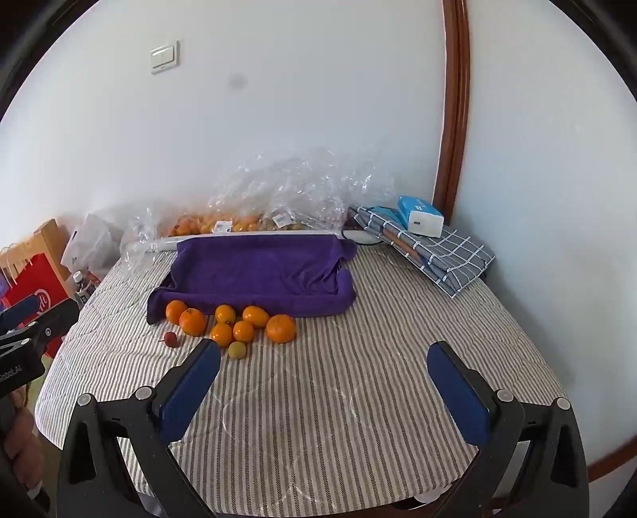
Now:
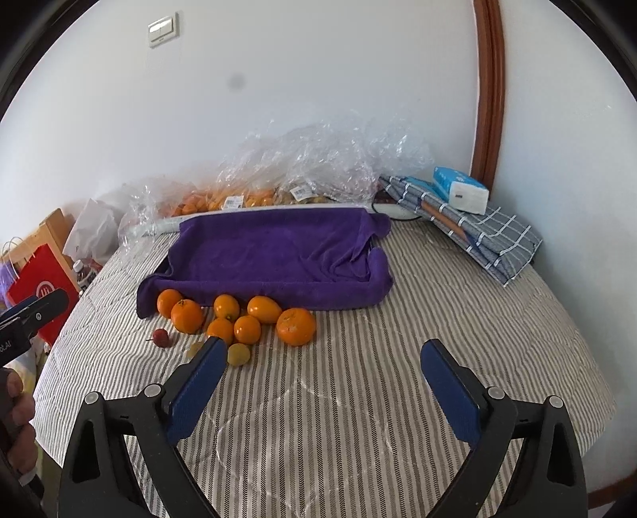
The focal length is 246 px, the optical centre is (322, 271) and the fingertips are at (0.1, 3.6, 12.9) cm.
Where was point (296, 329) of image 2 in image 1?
[282, 330]
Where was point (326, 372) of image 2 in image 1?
[305, 362]
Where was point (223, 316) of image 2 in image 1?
[224, 321]
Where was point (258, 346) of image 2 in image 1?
[252, 344]
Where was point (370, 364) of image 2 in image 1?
[338, 357]
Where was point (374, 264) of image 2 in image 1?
[341, 282]
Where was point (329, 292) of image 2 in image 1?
[306, 303]
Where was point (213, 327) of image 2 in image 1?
[216, 330]
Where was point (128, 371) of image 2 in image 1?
[141, 368]
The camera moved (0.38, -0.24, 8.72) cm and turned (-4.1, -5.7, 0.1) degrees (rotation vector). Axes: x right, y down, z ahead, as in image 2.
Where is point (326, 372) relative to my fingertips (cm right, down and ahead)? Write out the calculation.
Match in image 1: (305, 362)
Lens distortion: small
With the camera's turn undone = (305, 362) rotated by (4.1, 5.7, -0.1) degrees = (330, 342)
Disparity in y = 342 - 372 = -30 px
Pixels from centre = 342 - 271 = 71 px
Depth = (focal length * move down - pixels from centre * move ahead) / disparity = (246 * (-0.24) - 71 * 8.72) / (-30) = (-59.04 - 619.12) / (-30) = -678.16 / (-30) = 22.6 cm
Right of the camera: about 0.4 cm
Down from the camera: about 9.9 cm
Offset = (right, down, depth) - fingertips = (0.4, 9.9, 22.6) - (0.1, 3.6, 12.9) = (0.3, 6.3, 9.7) cm
Between the fingers? no
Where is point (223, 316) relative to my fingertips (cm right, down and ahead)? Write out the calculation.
Match in image 1: (224, 321)
Lens distortion: too large to triangulate
Depth by eye: about 26.6 cm
Right of the camera: about -11.5 cm
Down from the camera: about 5.3 cm
Offset = (right, down, depth) - fingertips = (-11.5, 5.3, 26.6) - (0.1, 3.6, 12.9) = (-11.6, 1.7, 13.7) cm
Between the fingers? no
